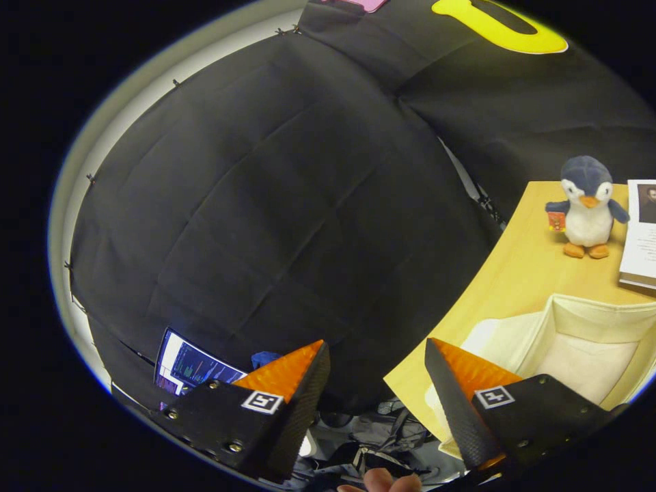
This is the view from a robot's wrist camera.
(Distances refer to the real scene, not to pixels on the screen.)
Query: Please estimate how far point <548, 213> lies from point <391, 89>.
Result: 0.761 m
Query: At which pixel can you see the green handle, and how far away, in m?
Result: This image doesn't seem to have a green handle in it.
Query: How far apart are point <489, 305> and point <407, 105> in real space, point to point?
Result: 0.870 m
